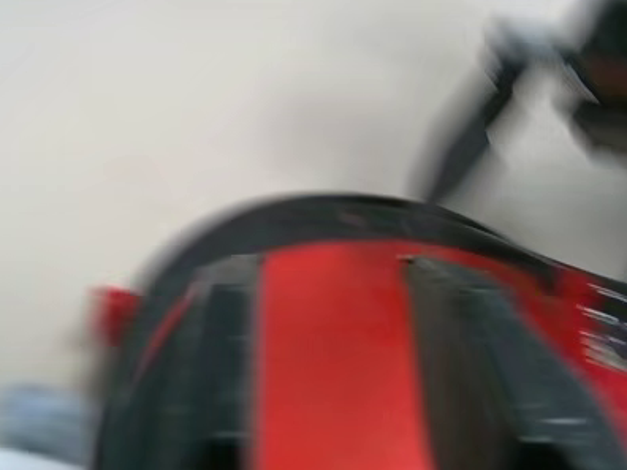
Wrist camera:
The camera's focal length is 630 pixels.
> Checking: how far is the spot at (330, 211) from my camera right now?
Approximately 272 millimetres
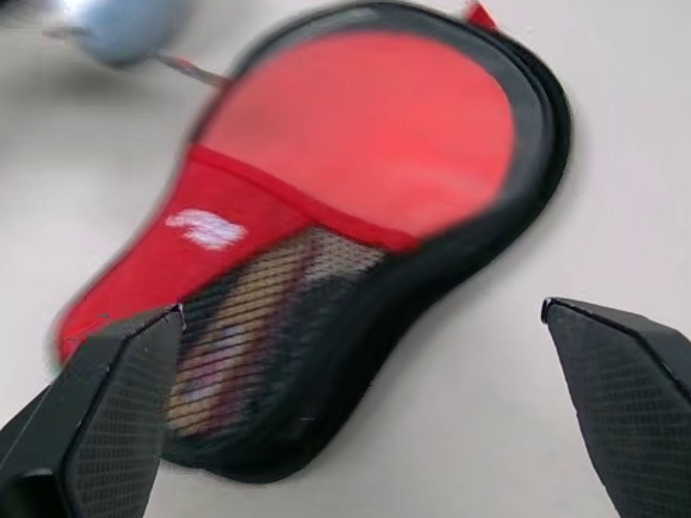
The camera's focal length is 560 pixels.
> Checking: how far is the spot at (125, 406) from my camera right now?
Approximately 73 millimetres
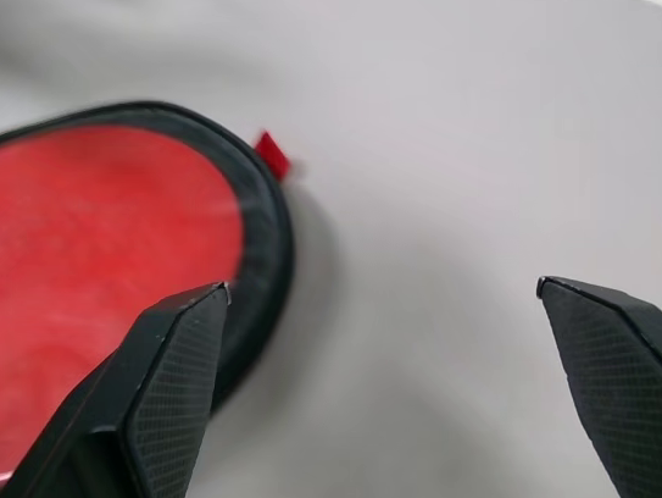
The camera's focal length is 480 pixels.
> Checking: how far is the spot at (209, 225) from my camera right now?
Approximately 210 millimetres
